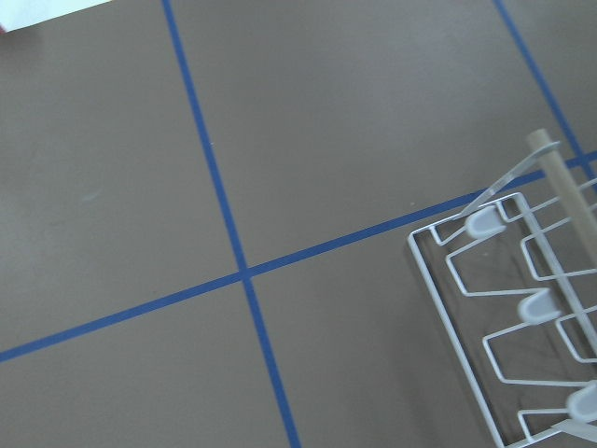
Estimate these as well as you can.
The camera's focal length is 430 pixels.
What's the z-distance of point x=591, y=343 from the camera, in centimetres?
44.5 centimetres.
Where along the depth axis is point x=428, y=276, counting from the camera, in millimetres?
468 millimetres.
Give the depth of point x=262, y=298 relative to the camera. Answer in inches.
18.4 inches.
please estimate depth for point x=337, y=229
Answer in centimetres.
48.7 centimetres.
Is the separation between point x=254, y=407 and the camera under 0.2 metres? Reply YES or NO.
NO.
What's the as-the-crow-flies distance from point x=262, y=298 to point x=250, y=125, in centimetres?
20.9 centimetres.
